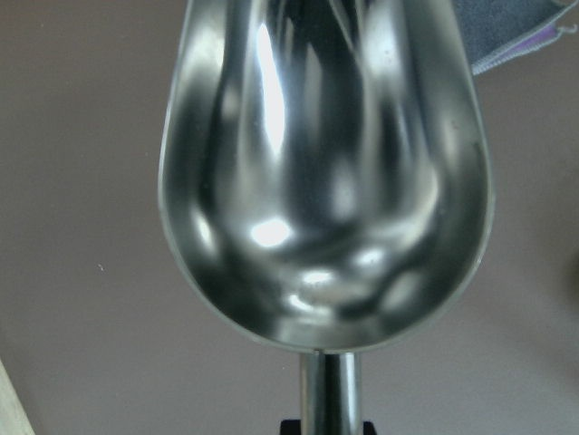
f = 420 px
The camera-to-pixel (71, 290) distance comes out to thirty-three centimetres.
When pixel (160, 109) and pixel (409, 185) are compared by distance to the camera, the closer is pixel (409, 185).
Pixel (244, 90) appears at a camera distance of fourteen centimetres.
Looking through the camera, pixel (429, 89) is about fourteen centimetres away.
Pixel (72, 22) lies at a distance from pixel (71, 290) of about twenty centimetres.
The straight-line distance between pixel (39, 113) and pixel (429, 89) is thirty centimetres.
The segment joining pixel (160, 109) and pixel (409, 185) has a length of twenty-five centimetres.
